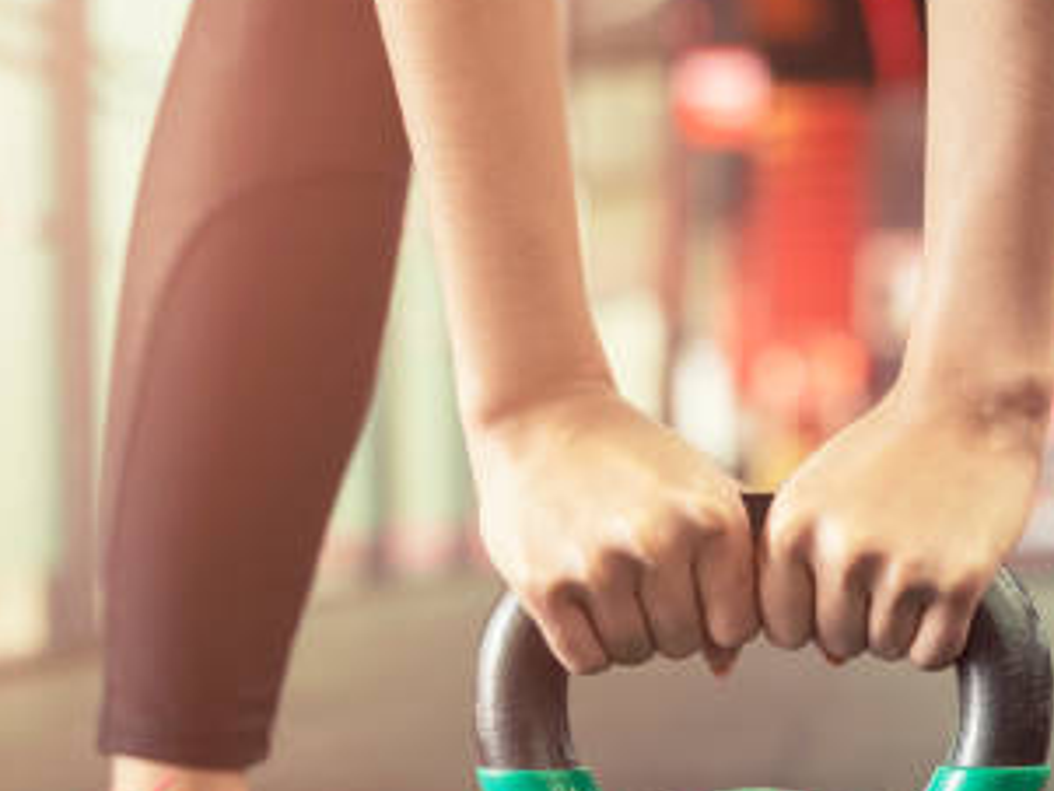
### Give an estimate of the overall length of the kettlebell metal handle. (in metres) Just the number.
0.189

